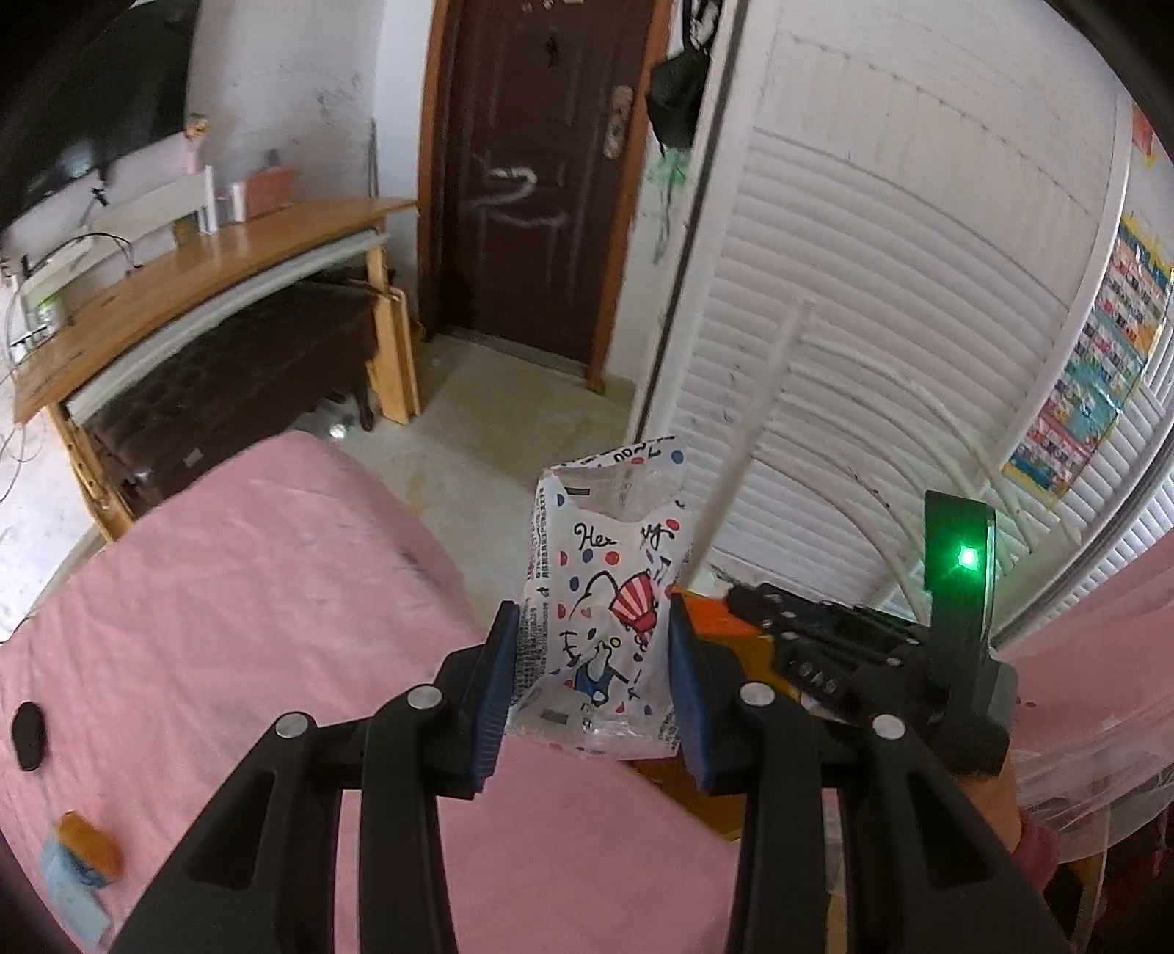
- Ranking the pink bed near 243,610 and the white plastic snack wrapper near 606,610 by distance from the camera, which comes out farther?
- the pink bed
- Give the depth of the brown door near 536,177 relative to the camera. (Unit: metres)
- I'd say 1.307 m.
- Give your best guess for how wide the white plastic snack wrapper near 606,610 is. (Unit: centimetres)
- Looks like 3.9 cm.
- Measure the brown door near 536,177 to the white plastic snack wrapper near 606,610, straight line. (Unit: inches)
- Somewhere around 66.7 in.
